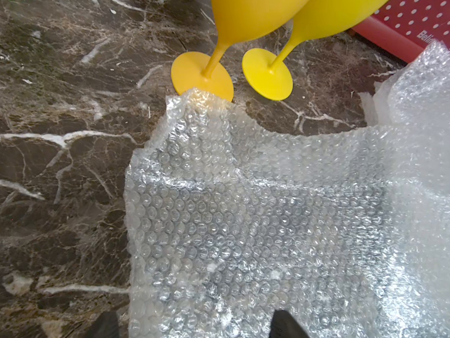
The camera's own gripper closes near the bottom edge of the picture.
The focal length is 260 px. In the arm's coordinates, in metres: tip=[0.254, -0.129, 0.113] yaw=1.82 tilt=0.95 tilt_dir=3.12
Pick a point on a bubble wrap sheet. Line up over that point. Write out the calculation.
Bubble wrap sheet: pixel (281, 199)
Going straight down, the gripper lands at: (141, 316)
Offset right in the picture ~ 0.136 m
Offset up in the picture ~ 0.101 m
Picture right, in the arm's axes = (cos(yaw), sin(yaw)) = (cos(1.82), sin(1.82)) = (-0.247, 0.969)
Picture up, in the arm's axes = (-sin(yaw), cos(yaw)) = (-0.969, -0.247)
Move = offset right * picture right + offset up * picture up = 0.136 * (-0.247, 0.969) + 0.101 * (-0.969, -0.247) = (-0.131, 0.107) m
New position = tip + move = (0.254, -0.129) + (-0.131, 0.107) = (0.123, -0.022) m
Length of the move = sqrt((-0.131)**2 + 0.107**2) = 0.169 m
Already lined up (within 0.02 m)? 0.169 >= 0.02, so no
